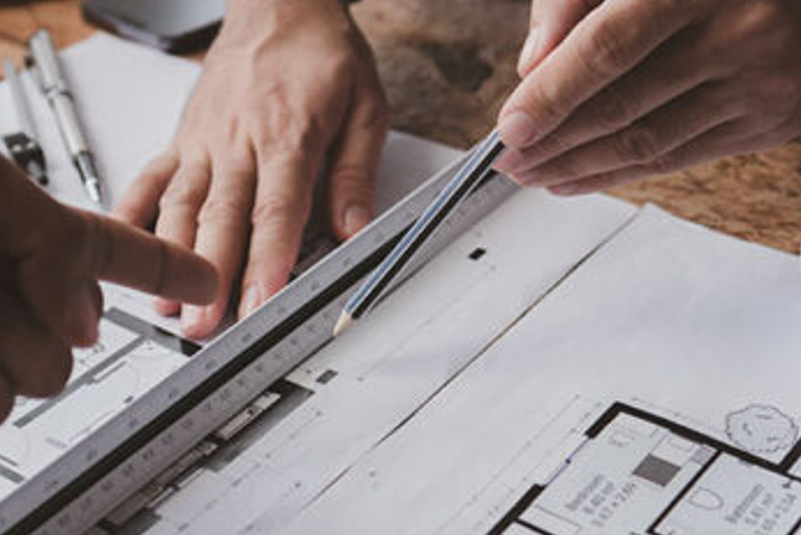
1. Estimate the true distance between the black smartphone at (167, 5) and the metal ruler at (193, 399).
Approximately 32.3 cm.
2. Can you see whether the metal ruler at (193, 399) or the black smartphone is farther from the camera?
The black smartphone is the farther one.
